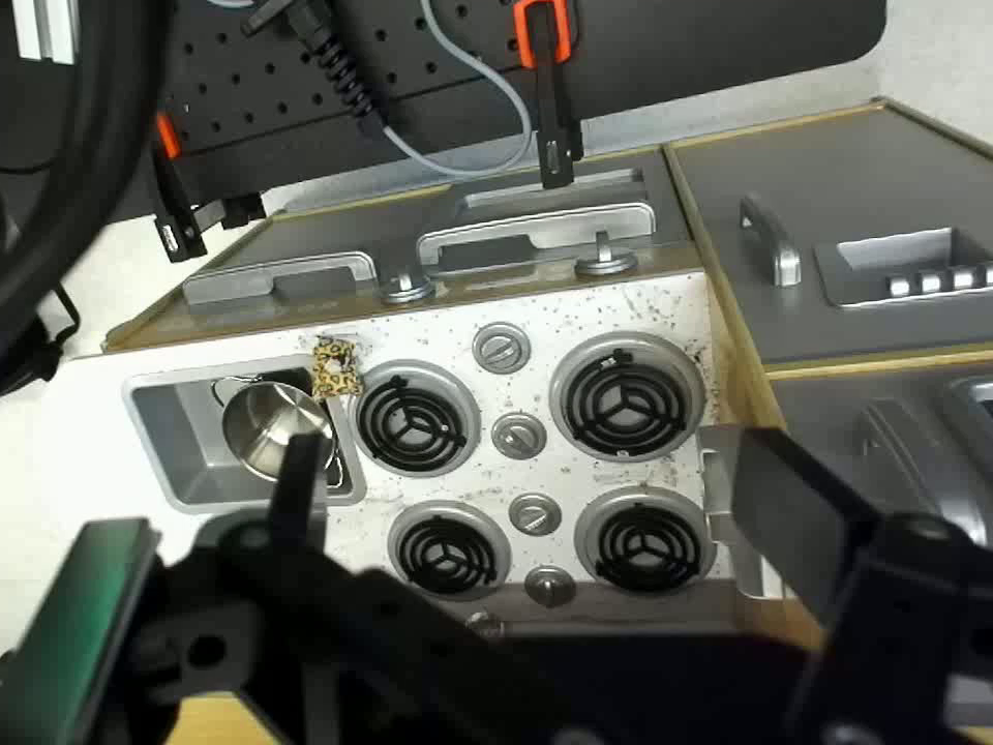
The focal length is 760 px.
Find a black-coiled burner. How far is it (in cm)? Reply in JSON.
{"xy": [624, 405], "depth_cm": 67.8}
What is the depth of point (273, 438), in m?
0.845
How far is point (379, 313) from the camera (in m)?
0.726
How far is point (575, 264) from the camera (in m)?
0.702
